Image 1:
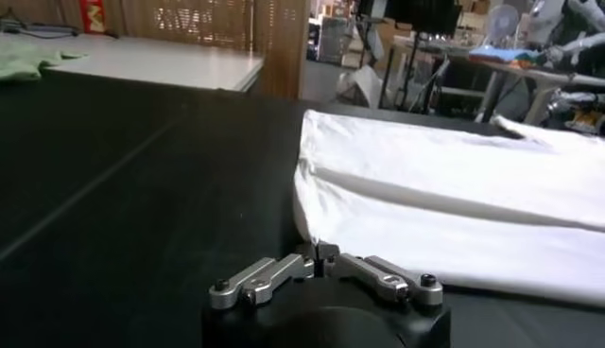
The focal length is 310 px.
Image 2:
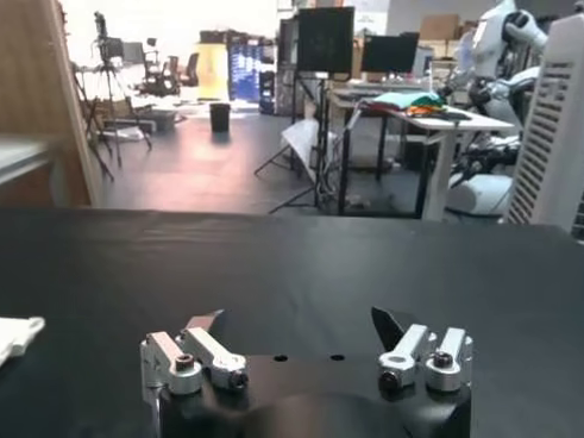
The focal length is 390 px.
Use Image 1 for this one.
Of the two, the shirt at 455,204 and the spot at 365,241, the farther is the shirt at 455,204.
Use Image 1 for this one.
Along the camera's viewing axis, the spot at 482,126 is 570 millimeters out.
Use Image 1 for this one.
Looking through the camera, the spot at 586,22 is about 2233 millimeters away.
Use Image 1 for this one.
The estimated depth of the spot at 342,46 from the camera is 5600 millimeters.
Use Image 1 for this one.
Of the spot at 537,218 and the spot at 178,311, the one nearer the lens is the spot at 178,311.
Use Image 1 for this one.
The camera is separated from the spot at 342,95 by 3836 millimeters.
